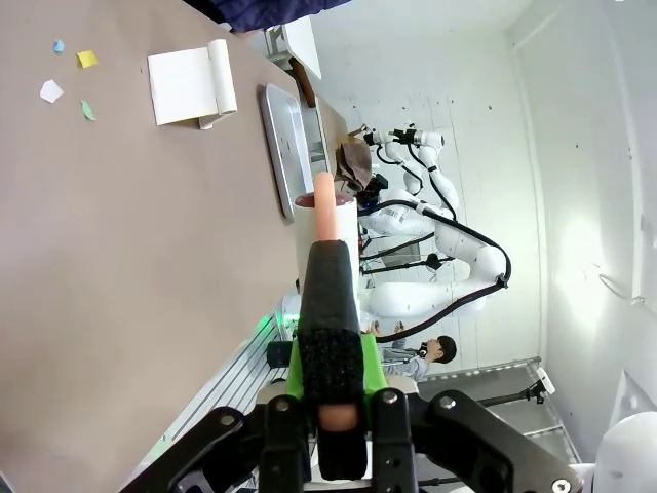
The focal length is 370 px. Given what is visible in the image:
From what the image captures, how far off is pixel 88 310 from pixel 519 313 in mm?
4647

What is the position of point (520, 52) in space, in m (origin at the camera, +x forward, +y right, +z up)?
(3.167, 1.982, 2.274)

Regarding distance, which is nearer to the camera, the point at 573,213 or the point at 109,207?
the point at 109,207

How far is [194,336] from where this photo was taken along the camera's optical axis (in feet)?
1.532

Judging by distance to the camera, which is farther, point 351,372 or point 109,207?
point 109,207

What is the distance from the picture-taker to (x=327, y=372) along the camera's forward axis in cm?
10.7

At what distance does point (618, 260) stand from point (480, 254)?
6.208ft

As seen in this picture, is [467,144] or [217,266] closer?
[217,266]

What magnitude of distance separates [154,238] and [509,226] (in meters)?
4.202

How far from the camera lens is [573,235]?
2936 millimetres

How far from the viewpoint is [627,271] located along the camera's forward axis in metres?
2.019

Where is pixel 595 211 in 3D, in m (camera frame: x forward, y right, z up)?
(2.411, 2.056, 0.432)

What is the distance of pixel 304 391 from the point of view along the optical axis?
0.359 feet

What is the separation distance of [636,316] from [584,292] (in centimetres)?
91.9

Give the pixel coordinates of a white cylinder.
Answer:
(344, 220)

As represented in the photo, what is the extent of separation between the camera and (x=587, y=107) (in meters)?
2.172

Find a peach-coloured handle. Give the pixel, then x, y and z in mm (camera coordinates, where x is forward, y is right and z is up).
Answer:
(325, 200), at (170, -4, 30)

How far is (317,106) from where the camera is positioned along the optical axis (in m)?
2.147

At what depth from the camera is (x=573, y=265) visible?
9.852ft
